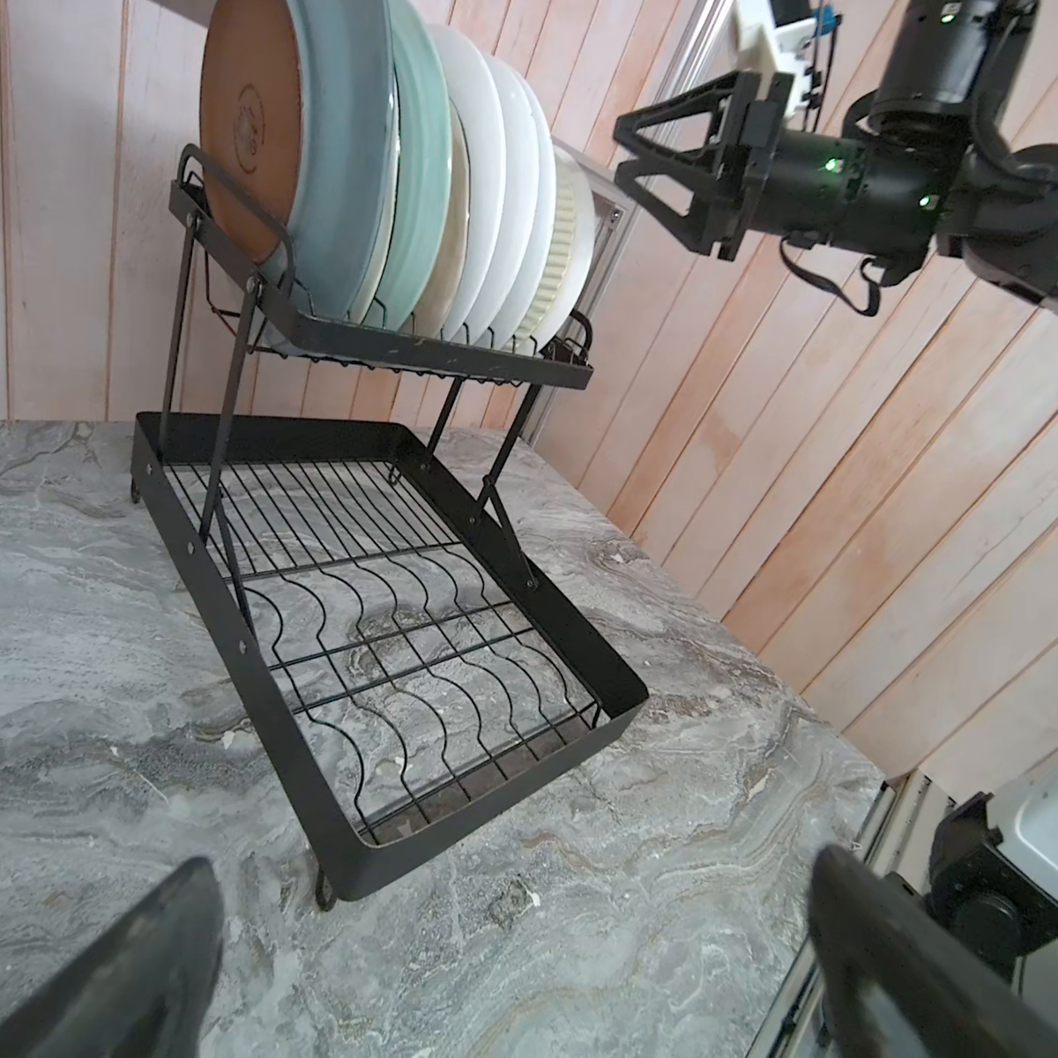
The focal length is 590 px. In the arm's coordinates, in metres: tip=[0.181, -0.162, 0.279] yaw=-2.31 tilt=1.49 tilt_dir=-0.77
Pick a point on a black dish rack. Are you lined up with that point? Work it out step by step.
Black dish rack: pixel (501, 792)
Where the gripper would land if lowered straight down: below the picture
Offset right in the picture: about 0.081 m
Offset up in the picture: about 0.193 m
Picture right, in the arm's axes = (cos(yaw), sin(yaw)) = (cos(-2.31), sin(-2.31)) = (-0.674, -0.739)
Picture up, in the arm's axes = (-sin(yaw), cos(yaw)) = (0.739, -0.674)
Move = offset right * picture right + offset up * picture up = 0.081 * (-0.674, -0.739) + 0.193 * (0.739, -0.674) = (0.088, -0.190) m
New position = tip + move = (0.181, -0.162) + (0.088, -0.190) = (0.269, -0.352) m
Distance to move = sqrt(0.088^2 + (-0.190)^2) = 0.209 m
Lined up (within 0.02 m)? 0.209 >= 0.02, so no
